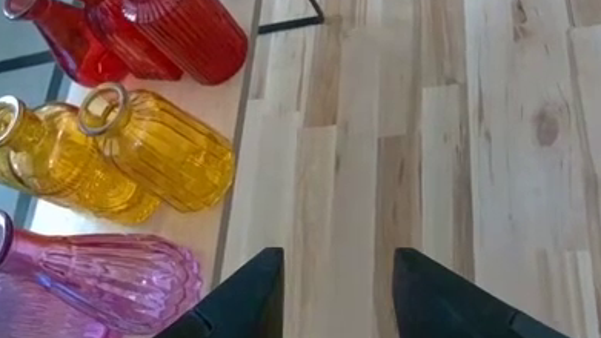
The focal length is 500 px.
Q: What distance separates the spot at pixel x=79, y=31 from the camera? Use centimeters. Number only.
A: 41.6
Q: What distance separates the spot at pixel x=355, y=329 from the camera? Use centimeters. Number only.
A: 44.3
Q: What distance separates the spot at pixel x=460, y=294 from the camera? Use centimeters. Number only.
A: 8.0
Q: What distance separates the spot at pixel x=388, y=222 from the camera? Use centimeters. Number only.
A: 46.8
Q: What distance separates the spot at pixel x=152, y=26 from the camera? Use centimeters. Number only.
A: 34.8
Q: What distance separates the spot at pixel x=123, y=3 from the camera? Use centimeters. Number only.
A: 35.0
